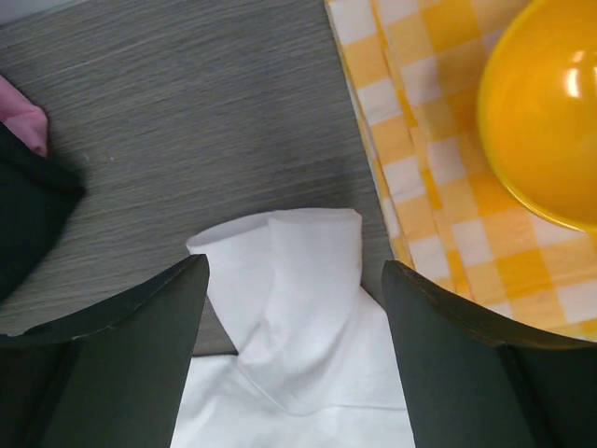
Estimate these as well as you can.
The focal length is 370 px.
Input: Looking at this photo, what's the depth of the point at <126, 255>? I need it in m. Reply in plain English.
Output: Measured from the camera, the point at <126, 255> is 0.268 metres away.
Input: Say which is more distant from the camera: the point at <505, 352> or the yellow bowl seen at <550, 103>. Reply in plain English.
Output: As for the point at <505, 352> and the yellow bowl seen at <550, 103>, the farther away is the yellow bowl seen at <550, 103>.
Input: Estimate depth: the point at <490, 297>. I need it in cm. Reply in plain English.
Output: In this image, the depth of the point at <490, 297> is roughly 21.0 centimetres.
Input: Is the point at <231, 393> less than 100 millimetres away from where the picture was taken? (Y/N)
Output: N
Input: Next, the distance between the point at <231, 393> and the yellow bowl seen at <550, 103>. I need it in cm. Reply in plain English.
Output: distance from the point at <231, 393> to the yellow bowl seen at <550, 103> is roughly 26.1 centimetres
